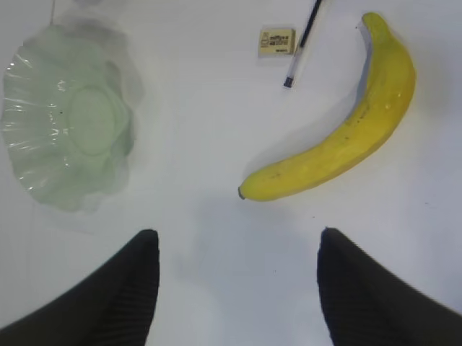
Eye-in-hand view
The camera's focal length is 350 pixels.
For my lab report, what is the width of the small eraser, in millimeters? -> 34 mm
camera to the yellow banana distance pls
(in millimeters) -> 282 mm
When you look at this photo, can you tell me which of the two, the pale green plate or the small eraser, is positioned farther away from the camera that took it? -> the pale green plate
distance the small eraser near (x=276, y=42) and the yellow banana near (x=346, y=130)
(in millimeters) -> 109 mm
